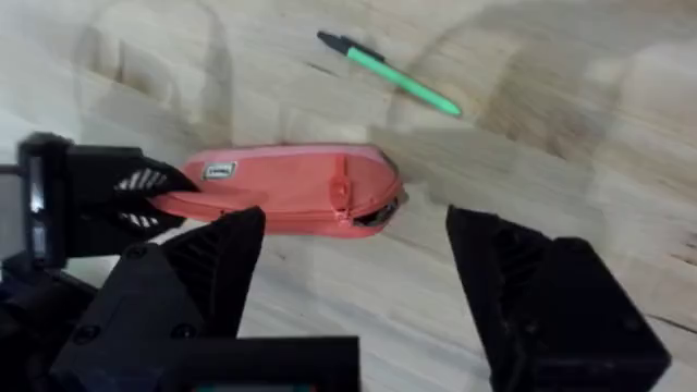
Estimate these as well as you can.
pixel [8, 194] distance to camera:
284 mm
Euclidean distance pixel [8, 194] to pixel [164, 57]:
197 mm
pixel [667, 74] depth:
310 mm
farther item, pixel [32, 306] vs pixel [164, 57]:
pixel [32, 306]
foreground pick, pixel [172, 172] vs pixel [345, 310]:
pixel [172, 172]
